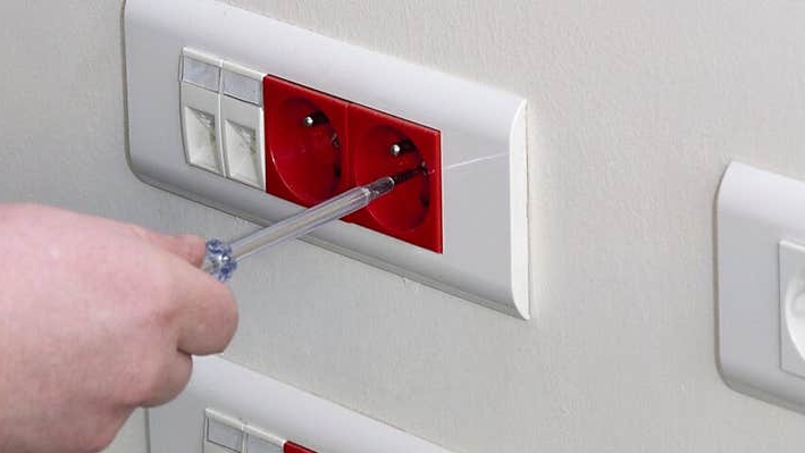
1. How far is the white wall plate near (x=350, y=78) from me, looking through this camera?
Close to 1.21 metres.
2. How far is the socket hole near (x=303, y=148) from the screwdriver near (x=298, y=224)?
approx 0.05 metres
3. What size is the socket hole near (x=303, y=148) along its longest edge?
around 0.04 metres
